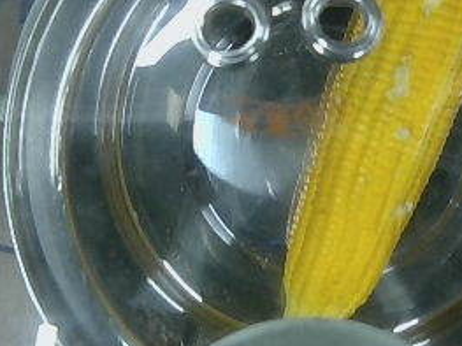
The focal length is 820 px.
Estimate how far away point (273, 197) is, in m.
0.330
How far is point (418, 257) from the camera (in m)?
0.371
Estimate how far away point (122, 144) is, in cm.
30.9
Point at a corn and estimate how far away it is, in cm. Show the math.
Location: (387, 108)
Endpoints: (320, 113), (437, 155)
Span in pixels = √((437 − 320)² + (155 − 113)²) = 124 px
Physical span ≈ 4.9 cm
Depth = focal length × physical span / span in pixels = 820 × 4.9 / 124 = 32.4 cm
